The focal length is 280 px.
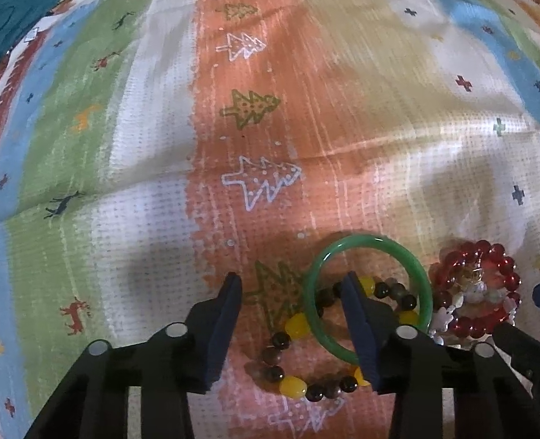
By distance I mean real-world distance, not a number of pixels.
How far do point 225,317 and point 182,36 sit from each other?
0.243 metres

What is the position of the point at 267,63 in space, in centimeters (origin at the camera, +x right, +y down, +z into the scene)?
(-0.4, -12.2, 19.0)

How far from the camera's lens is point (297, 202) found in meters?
0.151

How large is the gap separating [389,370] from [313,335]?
0.242 ft

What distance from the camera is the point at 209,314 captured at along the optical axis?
0.090 meters

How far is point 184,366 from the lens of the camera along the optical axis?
7.0 cm

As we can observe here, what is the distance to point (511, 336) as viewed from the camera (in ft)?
0.303

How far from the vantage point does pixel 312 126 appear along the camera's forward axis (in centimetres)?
16.8

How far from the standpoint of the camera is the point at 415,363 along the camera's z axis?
60 mm

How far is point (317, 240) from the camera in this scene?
150mm

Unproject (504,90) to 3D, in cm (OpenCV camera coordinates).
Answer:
(22.9, -12.8, 17.2)

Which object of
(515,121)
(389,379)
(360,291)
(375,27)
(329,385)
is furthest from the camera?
(375,27)

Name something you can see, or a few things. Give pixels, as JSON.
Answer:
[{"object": "brown-and-yellow bead bracelet", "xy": [295, 327]}, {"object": "green bangle", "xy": [376, 241]}, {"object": "teal garment", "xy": [6, 8]}, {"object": "dark red bead bracelet", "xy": [505, 276]}]

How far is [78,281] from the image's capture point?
0.465 ft

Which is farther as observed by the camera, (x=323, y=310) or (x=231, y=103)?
(x=231, y=103)

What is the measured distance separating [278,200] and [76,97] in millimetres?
225

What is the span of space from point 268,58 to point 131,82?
0.119 metres

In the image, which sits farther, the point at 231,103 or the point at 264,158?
the point at 231,103
